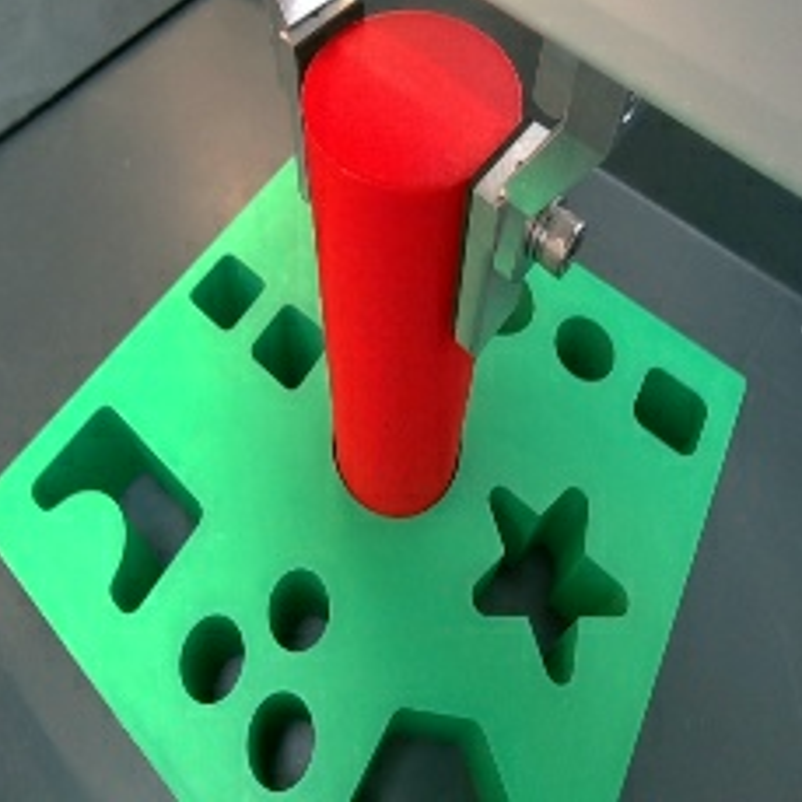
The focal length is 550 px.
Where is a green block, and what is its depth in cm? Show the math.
Position in the image: (597, 436)
Endpoints: (54, 417), (668, 636)
Size in the image = √((668 - 54)² + (636 - 417)²) = 652 px
Actual size ≈ 24.6 cm
Depth = focal length × actual size / size in the image = 550 × 24.6 / 652 = 20.8 cm
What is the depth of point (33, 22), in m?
0.398
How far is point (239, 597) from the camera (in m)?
0.197
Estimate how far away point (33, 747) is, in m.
0.219
